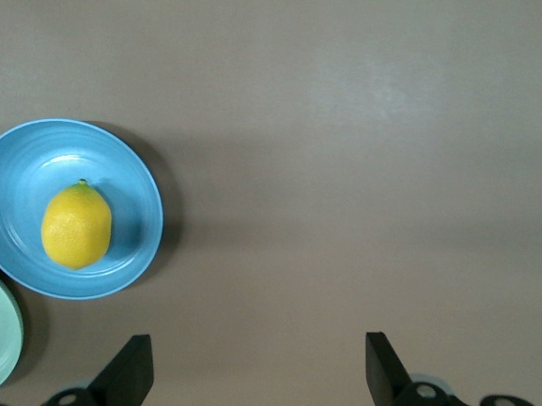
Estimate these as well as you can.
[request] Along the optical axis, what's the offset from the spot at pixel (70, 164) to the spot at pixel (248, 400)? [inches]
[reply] Approximately 2.9 inches.
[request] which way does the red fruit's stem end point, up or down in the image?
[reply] the fruit is yellow, not red; stem end points up
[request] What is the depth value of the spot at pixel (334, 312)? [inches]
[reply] Approximately 17.6 inches.
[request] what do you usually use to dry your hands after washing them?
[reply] a towel
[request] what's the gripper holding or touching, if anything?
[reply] It isn't holding or touching anything.
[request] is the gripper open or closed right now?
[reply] open
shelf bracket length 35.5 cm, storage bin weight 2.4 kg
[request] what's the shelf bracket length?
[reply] 35.5 cm
